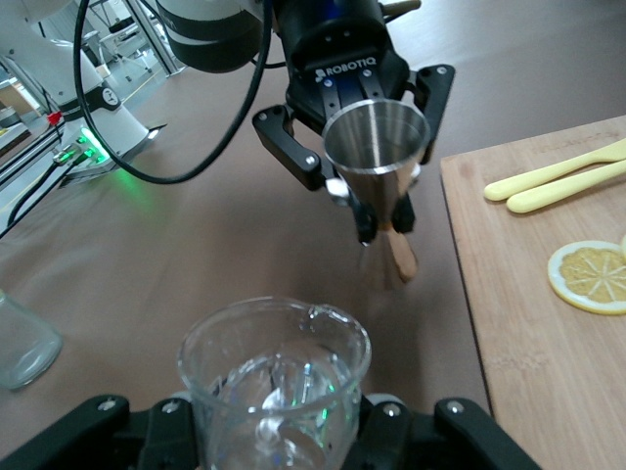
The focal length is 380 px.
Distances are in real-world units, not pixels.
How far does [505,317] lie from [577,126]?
0.233 m

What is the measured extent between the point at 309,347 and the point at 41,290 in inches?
21.28

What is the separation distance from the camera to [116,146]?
2.789 feet

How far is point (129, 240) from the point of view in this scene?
563mm

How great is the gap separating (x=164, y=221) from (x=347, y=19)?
0.433 metres

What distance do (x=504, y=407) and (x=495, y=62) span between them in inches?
20.48

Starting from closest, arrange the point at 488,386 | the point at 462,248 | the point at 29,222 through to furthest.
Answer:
1. the point at 488,386
2. the point at 462,248
3. the point at 29,222

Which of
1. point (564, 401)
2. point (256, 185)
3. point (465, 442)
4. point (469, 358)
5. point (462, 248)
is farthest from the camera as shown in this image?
point (256, 185)

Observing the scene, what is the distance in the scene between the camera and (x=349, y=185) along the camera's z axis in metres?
0.194

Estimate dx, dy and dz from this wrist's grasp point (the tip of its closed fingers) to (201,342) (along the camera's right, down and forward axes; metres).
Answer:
(-0.044, -0.009, 0.018)

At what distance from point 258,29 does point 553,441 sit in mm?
344

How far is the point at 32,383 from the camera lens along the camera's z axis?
403 millimetres

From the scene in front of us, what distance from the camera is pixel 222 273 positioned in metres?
0.423

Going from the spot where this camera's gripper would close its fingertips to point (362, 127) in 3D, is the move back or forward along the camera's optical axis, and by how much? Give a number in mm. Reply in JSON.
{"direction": "forward", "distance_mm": 28}

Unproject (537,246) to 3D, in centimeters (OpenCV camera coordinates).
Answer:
(16.5, 0.7, 28.0)

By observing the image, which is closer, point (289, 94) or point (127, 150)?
point (289, 94)

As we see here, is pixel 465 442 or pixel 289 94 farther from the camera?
pixel 289 94

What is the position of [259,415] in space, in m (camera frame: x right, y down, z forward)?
(-0.016, 0.051, 0.108)

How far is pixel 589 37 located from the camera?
50.9 cm

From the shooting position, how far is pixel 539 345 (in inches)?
9.00

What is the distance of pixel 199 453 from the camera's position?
3.48 inches

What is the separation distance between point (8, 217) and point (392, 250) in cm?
91.7

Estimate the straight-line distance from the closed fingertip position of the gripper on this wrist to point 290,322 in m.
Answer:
0.046

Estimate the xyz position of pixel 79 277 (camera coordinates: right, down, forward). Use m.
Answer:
(-0.336, 0.058, 0.536)

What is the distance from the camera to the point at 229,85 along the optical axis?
3.295ft

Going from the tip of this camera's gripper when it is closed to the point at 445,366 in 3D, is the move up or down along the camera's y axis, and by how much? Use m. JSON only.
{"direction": "down", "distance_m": 0.029}
